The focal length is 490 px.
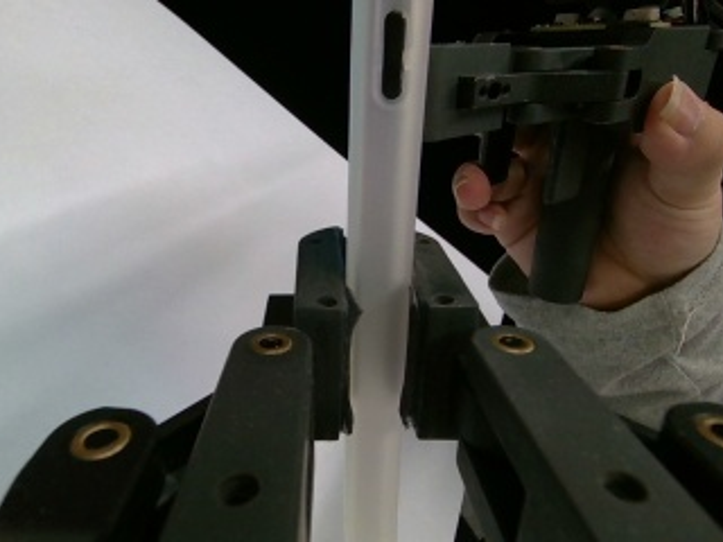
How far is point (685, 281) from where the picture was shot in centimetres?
21.4

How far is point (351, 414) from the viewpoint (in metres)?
0.094

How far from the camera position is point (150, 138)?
343 mm

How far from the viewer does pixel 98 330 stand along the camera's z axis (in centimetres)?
22.0

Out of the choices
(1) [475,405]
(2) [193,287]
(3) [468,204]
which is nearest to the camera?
(1) [475,405]

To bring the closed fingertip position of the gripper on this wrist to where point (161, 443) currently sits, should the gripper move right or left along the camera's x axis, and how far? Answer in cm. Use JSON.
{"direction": "left", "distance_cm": 2.9}

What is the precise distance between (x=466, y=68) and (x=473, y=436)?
9.6 cm

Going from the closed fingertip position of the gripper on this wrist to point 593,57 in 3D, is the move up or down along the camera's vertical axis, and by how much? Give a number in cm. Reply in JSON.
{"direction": "up", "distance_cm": 6.3}

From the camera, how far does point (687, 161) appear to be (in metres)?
0.162

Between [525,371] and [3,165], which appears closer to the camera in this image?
[525,371]

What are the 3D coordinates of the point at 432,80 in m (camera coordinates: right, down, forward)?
(0.018, -0.049, 0.126)

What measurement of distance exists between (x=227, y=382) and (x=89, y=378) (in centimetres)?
17.2

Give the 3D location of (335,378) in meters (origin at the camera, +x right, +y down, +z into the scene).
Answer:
(-0.005, 0.018, 0.083)

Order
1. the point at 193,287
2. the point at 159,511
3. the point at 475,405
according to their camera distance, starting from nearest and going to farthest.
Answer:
1. the point at 159,511
2. the point at 475,405
3. the point at 193,287

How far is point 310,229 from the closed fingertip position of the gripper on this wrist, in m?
0.283

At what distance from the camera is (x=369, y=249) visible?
0.285ft

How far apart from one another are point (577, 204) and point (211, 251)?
20.8 centimetres

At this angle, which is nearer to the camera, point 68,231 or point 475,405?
point 475,405

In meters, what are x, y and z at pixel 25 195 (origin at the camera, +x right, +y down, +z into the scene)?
(-0.176, -0.040, 0.246)

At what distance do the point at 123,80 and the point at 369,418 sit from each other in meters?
0.379

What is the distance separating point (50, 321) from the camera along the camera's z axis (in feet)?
0.686

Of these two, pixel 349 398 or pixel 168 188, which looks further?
pixel 168 188

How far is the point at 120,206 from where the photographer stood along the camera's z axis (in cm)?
28.2

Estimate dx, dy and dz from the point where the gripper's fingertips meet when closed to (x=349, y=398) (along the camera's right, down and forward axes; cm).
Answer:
(-0.6, 2.2, -1.9)

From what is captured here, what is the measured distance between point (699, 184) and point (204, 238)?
10.00 inches

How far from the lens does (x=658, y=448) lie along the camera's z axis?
6.5cm

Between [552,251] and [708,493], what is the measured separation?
168 mm
